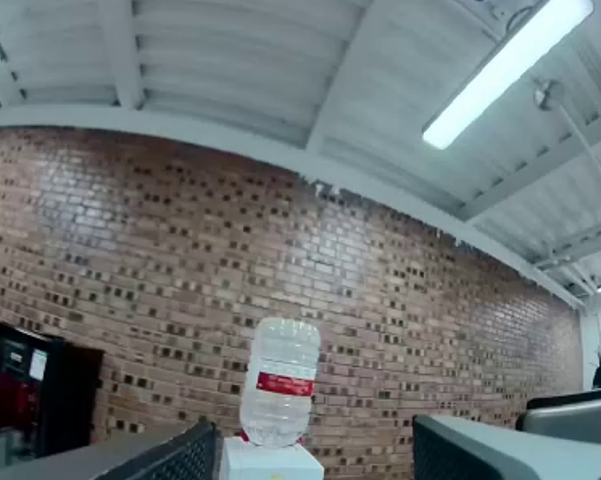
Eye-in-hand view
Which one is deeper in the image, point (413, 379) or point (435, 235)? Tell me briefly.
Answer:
Point (435, 235) is more distant.
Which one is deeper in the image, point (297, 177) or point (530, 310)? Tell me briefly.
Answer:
Point (530, 310) is more distant.
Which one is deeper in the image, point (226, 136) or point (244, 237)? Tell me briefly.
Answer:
Point (226, 136) is more distant.
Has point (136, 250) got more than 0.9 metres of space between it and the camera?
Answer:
yes
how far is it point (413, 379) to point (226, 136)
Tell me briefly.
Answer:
Roughly 2.15 metres in a straight line.
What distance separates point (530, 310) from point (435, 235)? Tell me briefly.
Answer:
The distance is about 1.71 metres.
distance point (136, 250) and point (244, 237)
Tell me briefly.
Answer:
It comes to 0.61 metres.
